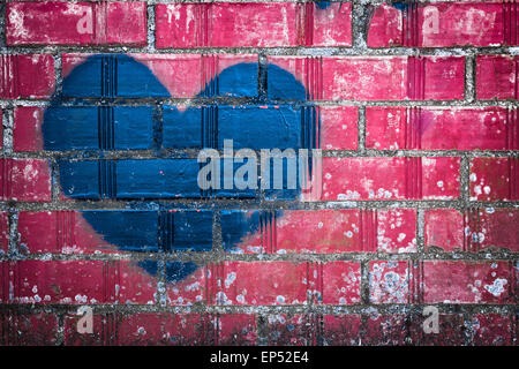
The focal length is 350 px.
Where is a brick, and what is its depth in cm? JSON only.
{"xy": [159, 75], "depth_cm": 46.1}
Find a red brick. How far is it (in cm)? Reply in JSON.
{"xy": [378, 77], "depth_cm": 46.1}
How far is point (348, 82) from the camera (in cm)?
46.1
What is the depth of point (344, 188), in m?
0.463
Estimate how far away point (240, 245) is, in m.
0.468
